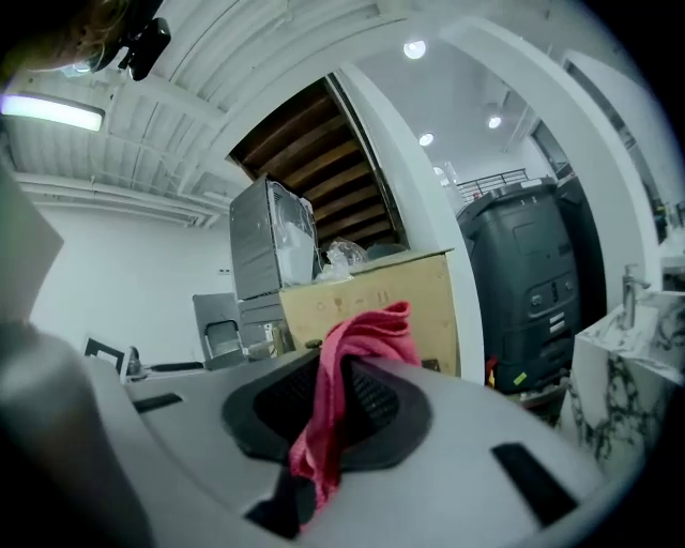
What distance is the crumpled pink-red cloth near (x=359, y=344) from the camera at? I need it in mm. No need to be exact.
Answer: Looking through the camera, the crumpled pink-red cloth near (x=359, y=344) is about 100 mm away.
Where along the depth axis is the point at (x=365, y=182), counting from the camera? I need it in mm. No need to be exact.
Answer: The point at (x=365, y=182) has a depth from the camera of 1719 mm.
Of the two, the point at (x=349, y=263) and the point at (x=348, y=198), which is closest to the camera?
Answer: Of the point at (x=349, y=263) and the point at (x=348, y=198), the camera is closer to the point at (x=349, y=263).
